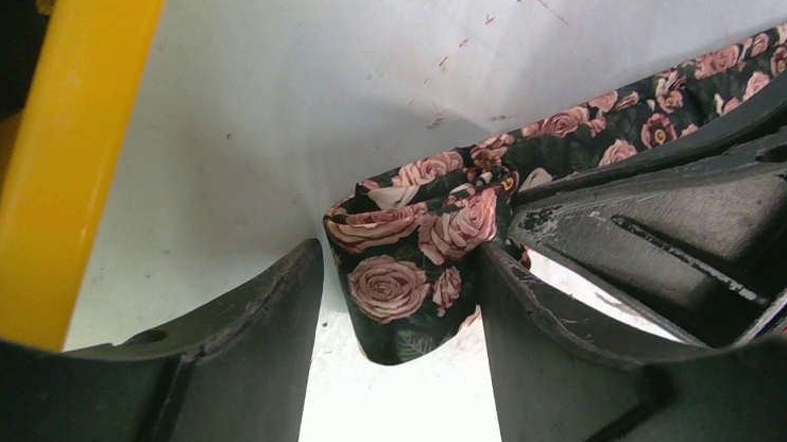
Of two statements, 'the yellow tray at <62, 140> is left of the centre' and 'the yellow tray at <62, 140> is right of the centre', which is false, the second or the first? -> The second.
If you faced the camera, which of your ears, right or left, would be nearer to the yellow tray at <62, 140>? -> Right.
